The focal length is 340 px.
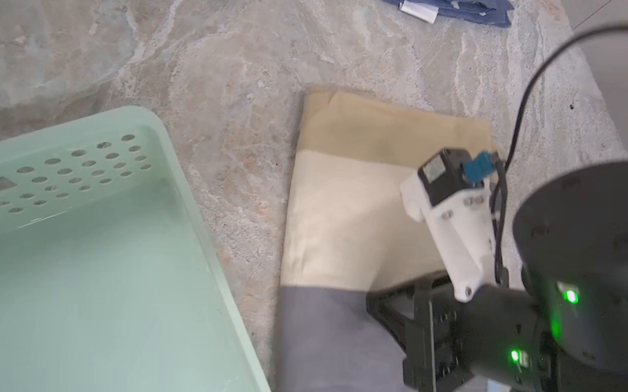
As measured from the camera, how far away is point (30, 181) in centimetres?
21.9

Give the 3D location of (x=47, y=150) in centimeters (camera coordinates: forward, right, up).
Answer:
(20.2, -15.1, 2.3)

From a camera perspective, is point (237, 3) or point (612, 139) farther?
point (612, 139)

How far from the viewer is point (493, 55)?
401mm

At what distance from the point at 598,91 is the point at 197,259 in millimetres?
514

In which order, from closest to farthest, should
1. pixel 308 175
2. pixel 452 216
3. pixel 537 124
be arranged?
pixel 452 216
pixel 308 175
pixel 537 124

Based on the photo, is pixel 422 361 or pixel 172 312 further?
pixel 172 312

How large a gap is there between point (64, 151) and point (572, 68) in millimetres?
536

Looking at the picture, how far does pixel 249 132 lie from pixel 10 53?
0.616 feet

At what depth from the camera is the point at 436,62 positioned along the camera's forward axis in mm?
380

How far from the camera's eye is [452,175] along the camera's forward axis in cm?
22.9

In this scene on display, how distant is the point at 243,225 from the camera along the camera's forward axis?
0.958 feet

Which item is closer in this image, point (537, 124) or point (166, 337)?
point (166, 337)

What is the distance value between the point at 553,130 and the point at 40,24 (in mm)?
519

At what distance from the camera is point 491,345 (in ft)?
0.65

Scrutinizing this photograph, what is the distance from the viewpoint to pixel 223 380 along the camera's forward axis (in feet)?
0.85

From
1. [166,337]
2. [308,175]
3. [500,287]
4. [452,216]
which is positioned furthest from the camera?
[308,175]

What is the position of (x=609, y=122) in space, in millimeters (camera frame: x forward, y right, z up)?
(424, 377, 86)

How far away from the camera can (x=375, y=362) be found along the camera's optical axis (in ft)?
0.95

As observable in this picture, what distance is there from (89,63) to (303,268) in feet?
0.78

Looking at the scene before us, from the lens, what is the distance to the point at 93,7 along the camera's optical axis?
1.007 feet

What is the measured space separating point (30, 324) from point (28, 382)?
0.122 ft

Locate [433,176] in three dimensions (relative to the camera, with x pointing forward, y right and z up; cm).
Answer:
(24.0, 8.6, 1.2)
